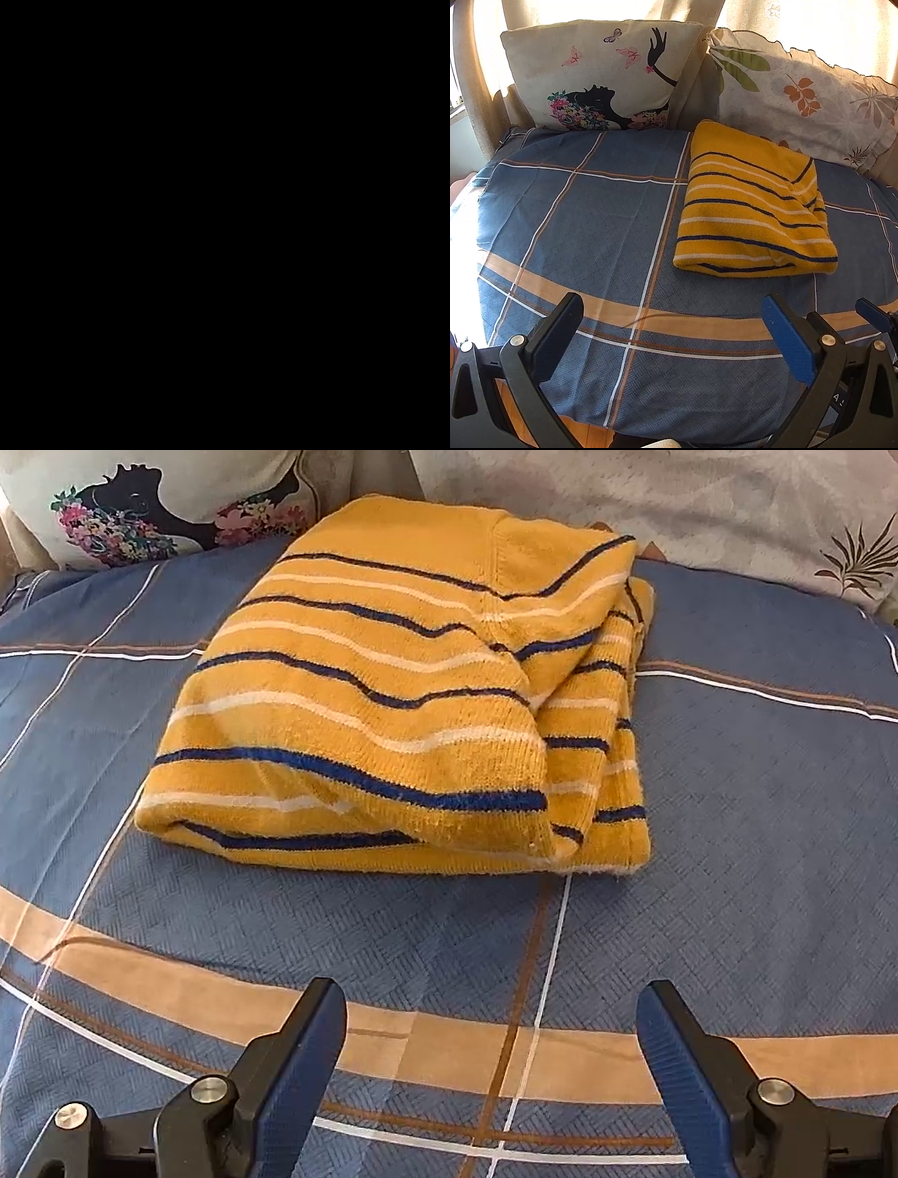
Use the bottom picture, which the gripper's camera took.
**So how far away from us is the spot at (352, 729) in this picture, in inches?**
It's about 6.3 inches away.

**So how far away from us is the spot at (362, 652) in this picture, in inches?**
It's about 7.3 inches away.

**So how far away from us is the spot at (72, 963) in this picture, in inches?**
It's about 6.9 inches away.

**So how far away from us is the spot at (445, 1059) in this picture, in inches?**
It's about 6.0 inches away.

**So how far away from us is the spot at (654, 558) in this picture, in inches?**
It's about 13.3 inches away.

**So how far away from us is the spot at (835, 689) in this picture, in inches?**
It's about 9.5 inches away.

